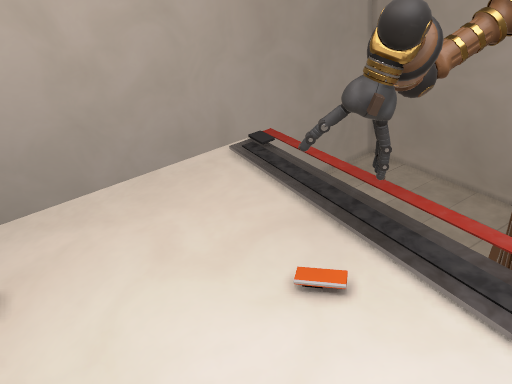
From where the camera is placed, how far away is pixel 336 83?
277.9 cm

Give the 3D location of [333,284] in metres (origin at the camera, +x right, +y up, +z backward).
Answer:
(0.175, -0.208, -0.781)

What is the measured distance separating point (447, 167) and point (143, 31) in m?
2.289

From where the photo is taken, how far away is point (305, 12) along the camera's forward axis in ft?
7.951

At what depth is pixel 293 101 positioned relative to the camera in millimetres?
2653

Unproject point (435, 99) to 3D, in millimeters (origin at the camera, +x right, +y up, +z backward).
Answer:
(1282, 660, -2476)

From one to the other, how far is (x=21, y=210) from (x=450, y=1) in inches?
113.67

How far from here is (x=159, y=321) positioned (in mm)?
813

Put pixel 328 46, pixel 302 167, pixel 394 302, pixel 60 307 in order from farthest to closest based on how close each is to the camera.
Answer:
1. pixel 328 46
2. pixel 302 167
3. pixel 60 307
4. pixel 394 302

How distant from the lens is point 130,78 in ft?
6.749

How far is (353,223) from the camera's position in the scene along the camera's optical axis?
0.976m

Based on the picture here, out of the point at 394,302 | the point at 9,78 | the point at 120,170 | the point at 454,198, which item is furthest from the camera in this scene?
the point at 454,198

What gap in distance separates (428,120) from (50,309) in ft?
8.607

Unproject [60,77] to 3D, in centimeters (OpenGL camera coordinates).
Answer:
(-106.6, 62.5, -189.1)

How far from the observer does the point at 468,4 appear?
6.737 feet

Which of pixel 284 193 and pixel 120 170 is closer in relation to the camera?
pixel 284 193

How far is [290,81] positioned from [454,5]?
3.637 feet

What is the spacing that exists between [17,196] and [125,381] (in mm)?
1766

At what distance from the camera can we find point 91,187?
2.188 meters

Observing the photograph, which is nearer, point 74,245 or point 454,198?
point 74,245

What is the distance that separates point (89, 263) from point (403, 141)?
2595mm

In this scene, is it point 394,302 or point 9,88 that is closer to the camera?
point 394,302

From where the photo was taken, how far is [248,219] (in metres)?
1.117
